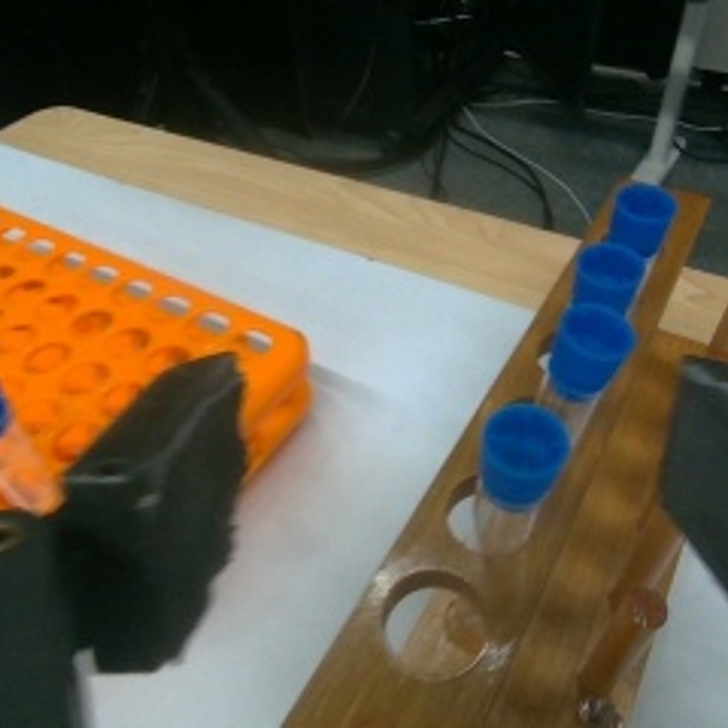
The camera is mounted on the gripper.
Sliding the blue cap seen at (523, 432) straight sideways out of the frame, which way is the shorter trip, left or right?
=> Right.
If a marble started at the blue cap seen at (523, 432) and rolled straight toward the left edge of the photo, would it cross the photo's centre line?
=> Yes.
